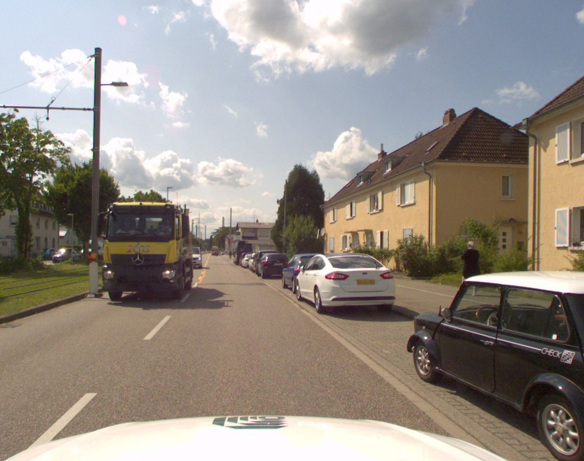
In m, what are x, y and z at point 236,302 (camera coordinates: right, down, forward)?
(-1.82, 2.19, 13.50)

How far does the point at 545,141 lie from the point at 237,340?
15.2 metres

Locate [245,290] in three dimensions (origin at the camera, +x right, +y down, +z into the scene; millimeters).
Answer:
(-1981, 2394, 17513)

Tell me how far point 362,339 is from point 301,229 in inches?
1714

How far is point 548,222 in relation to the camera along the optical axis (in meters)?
17.4

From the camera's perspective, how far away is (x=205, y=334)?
26.4ft

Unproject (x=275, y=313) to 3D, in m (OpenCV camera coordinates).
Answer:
(-0.49, 2.06, 11.09)

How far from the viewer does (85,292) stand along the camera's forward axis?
594 inches

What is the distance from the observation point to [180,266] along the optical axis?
47.2ft

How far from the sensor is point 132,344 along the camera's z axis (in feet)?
23.2

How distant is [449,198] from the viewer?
25327 mm

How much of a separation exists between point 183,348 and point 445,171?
2156cm

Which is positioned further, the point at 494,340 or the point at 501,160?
the point at 501,160

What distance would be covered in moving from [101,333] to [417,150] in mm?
27776

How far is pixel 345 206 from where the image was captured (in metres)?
41.3

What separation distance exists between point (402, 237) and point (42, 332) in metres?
24.4

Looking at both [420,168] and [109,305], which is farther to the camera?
[420,168]

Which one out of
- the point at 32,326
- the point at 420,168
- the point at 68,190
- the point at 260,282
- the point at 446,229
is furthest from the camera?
the point at 68,190

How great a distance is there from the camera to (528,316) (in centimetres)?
401

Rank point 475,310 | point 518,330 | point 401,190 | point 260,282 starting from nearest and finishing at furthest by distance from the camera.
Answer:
1. point 518,330
2. point 475,310
3. point 260,282
4. point 401,190

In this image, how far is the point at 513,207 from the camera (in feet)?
85.3

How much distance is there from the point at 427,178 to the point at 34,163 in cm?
2664

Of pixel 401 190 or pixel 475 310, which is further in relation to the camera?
pixel 401 190
